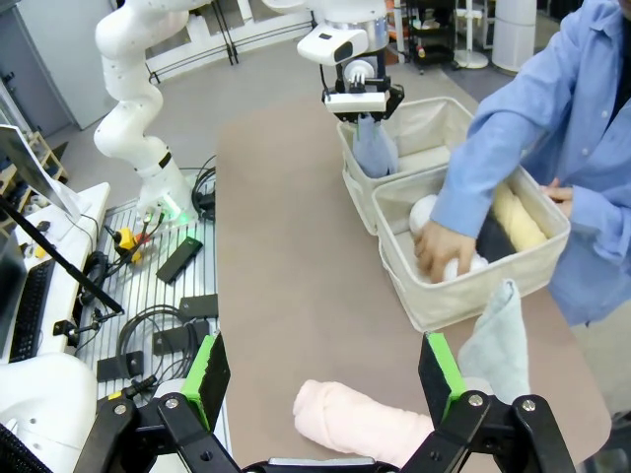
**How far is point x=264, y=150 from me, looking through this camera? In inches, please.**
about 37.8 inches

**What is the depth value of point x=227, y=264? In inches, please.**
about 28.8 inches

**distance camera point x=595, y=405
In inches, please.**
about 16.2 inches

**Next: point x=539, y=296 or point x=179, y=211, which is closer to the camera?**
point x=539, y=296

**How far off is point x=381, y=298 from whoever took this picture? In inches, please.**
about 24.4 inches

**Camera distance of point x=397, y=270? In inches, please.**
about 21.9 inches

**In the actual world, point x=264, y=150 is how far from point x=595, y=405? In inches, please.**
about 37.9 inches

